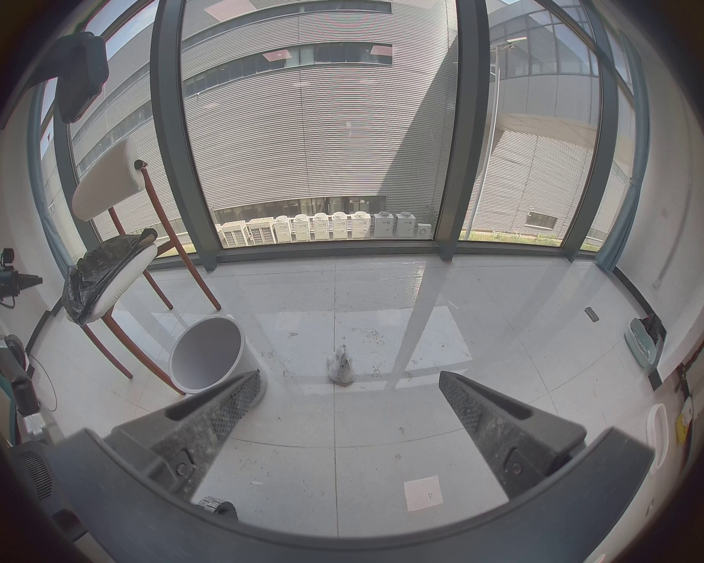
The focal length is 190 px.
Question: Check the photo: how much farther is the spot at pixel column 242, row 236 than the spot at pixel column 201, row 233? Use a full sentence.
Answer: The spot at pixel column 242, row 236 is more remote from the camera than the spot at pixel column 201, row 233 by 18.8 cm.

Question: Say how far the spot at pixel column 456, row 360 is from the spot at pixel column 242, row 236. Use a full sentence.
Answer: Between the spot at pixel column 456, row 360 and the spot at pixel column 242, row 236, the distance is 132.0 cm.

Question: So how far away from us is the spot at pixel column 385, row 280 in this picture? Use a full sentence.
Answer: From where the picture was taken, the spot at pixel column 385, row 280 is about 94.8 cm away.

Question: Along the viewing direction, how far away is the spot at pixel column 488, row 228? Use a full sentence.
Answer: Looking through the camera, the spot at pixel column 488, row 228 is about 111.8 cm away.

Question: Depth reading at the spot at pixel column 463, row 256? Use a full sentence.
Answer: In camera coordinates, the spot at pixel column 463, row 256 has a depth of 112.1 cm.

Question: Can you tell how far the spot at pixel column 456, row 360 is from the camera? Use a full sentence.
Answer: Along the camera's viewing axis, the spot at pixel column 456, row 360 is 60.9 cm out.

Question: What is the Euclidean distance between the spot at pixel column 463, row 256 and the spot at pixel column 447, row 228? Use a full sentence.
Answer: In the real scene, the spot at pixel column 463, row 256 and the spot at pixel column 447, row 228 are separated by 25.5 cm, point to point.

